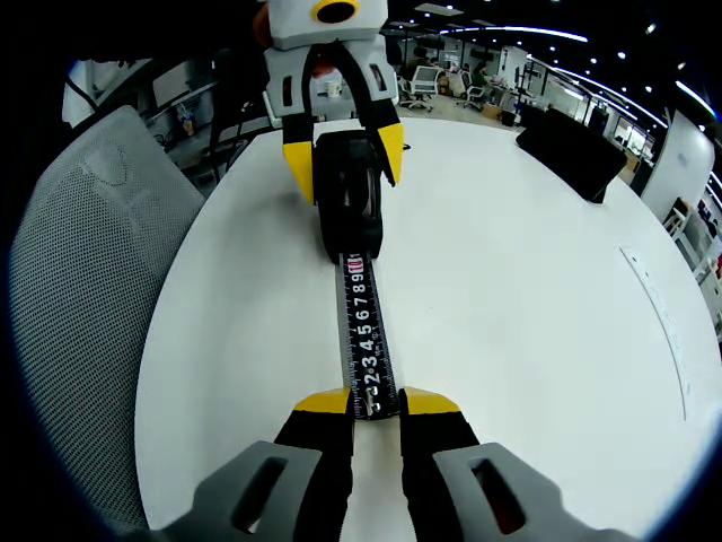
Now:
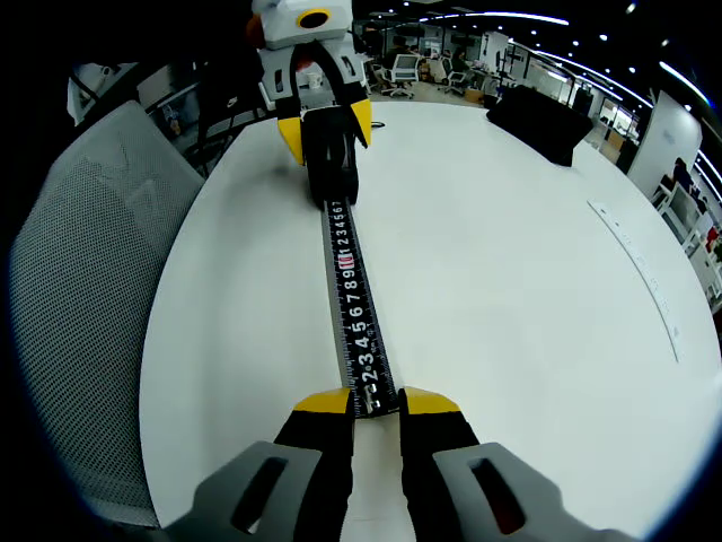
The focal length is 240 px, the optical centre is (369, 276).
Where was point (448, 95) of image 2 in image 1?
[466, 110]
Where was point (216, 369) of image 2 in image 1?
[213, 447]
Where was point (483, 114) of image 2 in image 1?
[512, 139]
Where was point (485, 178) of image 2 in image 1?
[522, 224]
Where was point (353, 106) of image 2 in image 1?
[381, 132]
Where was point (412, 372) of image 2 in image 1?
hidden
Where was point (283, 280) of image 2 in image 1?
[287, 356]
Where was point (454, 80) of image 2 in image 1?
[472, 95]
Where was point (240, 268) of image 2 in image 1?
[237, 330]
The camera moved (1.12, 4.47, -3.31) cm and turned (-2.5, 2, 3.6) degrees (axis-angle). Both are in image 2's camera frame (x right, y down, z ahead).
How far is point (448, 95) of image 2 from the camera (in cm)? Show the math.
In image 1: (466, 110)
Lens distortion: too large to triangulate
Depth by eye ≈ 327.5 cm
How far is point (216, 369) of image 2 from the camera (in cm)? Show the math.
In image 1: (213, 447)
Lens distortion: too large to triangulate
Depth by eye ≈ 13.0 cm
